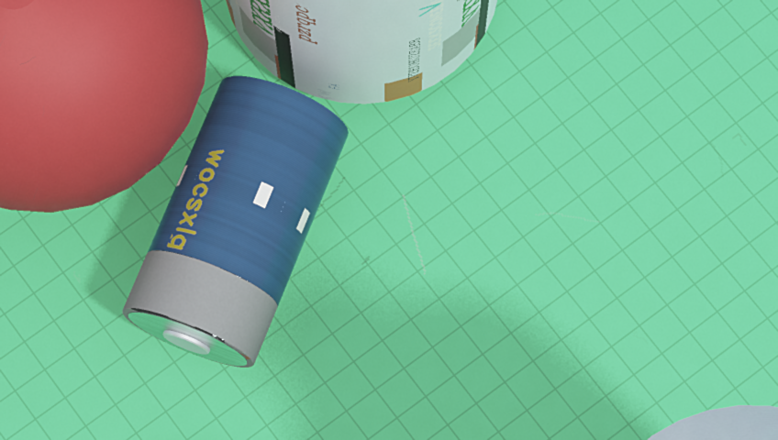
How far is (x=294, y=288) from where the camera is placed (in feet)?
1.73

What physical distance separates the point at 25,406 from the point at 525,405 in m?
0.12

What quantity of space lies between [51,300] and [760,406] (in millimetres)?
194

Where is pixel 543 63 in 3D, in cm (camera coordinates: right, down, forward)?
(3.8, -3.9, 54.3)

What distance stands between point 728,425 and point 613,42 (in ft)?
0.56

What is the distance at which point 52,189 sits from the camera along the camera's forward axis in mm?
488

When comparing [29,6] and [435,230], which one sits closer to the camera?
[29,6]

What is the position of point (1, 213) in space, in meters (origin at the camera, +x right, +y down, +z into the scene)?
(-0.094, -0.002, 0.531)

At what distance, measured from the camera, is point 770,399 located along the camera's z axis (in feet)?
1.70

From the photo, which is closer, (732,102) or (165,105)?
(165,105)

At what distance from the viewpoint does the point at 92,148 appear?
0.48 metres

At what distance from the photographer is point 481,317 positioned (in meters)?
0.52

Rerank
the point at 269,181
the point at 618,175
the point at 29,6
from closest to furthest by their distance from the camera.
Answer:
1. the point at 29,6
2. the point at 269,181
3. the point at 618,175

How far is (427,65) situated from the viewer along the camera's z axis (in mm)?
519

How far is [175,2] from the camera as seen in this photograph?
1.600 ft

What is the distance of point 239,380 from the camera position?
0.52 meters

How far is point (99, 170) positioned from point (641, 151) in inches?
5.36
